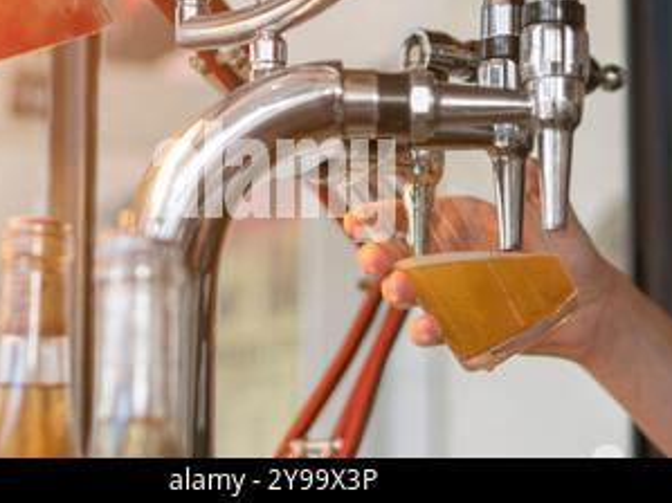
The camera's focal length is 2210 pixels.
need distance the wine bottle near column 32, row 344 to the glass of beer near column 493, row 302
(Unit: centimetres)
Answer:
30.6 cm.
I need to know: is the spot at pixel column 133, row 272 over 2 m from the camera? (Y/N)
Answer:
N.
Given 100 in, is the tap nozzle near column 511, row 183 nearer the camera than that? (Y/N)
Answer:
Y.
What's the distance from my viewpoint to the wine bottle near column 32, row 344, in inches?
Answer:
57.6 in.
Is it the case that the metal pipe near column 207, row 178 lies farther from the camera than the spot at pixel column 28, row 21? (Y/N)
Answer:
N.
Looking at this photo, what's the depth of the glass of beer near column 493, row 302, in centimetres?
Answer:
140.5 cm.
